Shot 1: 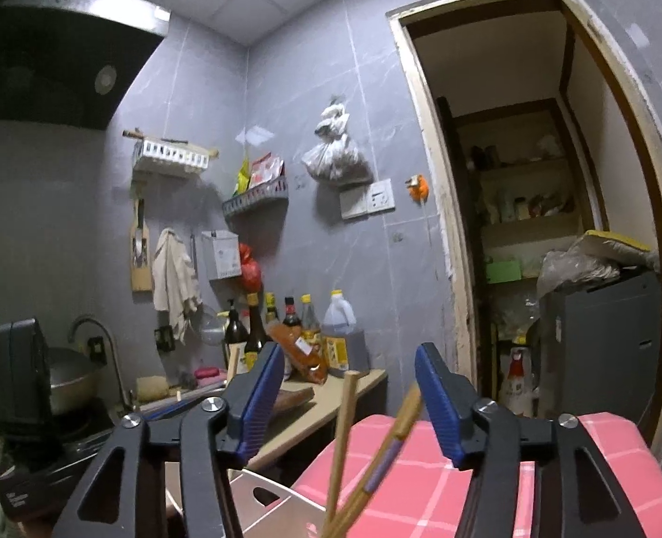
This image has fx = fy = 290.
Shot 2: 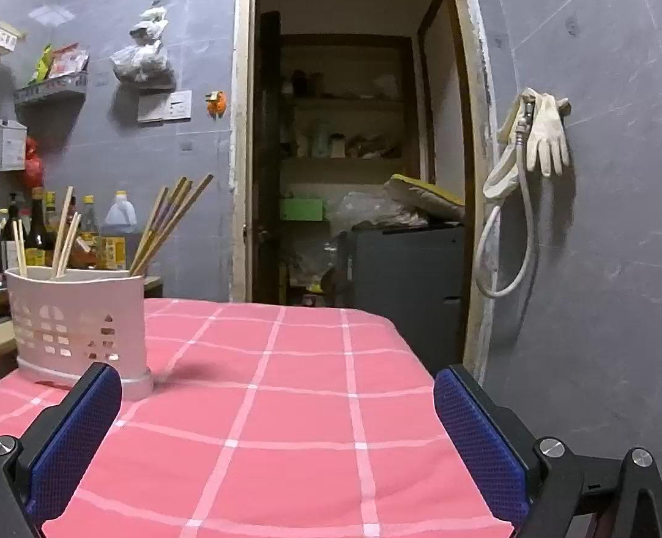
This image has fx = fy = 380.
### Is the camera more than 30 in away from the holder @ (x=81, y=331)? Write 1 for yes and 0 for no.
0

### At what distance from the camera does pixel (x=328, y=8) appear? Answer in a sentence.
Pixel (x=328, y=8) lies at roughly 76.0 in from the camera.

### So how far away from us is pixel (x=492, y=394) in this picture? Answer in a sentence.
Pixel (x=492, y=394) lies at roughly 42.3 in from the camera.

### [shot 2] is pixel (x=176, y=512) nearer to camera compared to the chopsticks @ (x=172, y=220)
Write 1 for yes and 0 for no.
1

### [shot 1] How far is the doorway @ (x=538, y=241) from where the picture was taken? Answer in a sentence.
Judging by eye, the doorway @ (x=538, y=241) is 62.3 in from the camera.

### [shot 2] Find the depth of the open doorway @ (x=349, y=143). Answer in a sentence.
Looking through the camera, the open doorway @ (x=349, y=143) is about 88.1 in away.

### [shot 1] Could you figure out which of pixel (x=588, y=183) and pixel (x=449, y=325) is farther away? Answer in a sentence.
Comparing pixel (x=588, y=183) with pixel (x=449, y=325), the object at greater depth is pixel (x=588, y=183).

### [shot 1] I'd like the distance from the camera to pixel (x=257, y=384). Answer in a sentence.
The camera sees pixel (x=257, y=384) at a depth of 3.8 in.

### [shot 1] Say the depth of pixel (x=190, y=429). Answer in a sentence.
The camera sees pixel (x=190, y=429) at a depth of 2.8 in.

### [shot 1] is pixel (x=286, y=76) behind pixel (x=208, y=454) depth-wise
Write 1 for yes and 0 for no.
1

